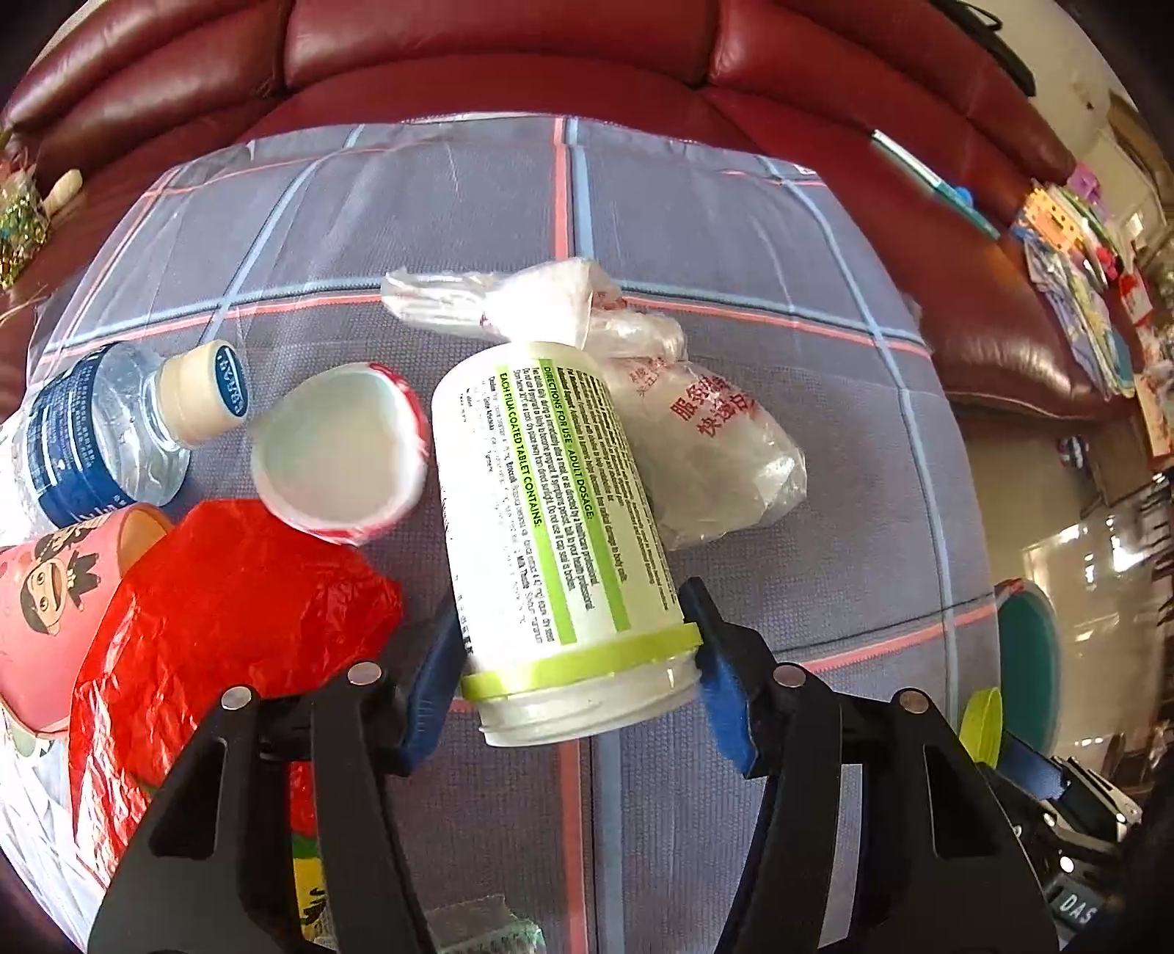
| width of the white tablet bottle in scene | 46 mm |
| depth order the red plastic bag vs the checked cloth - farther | the checked cloth |
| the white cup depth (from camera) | 120 mm |
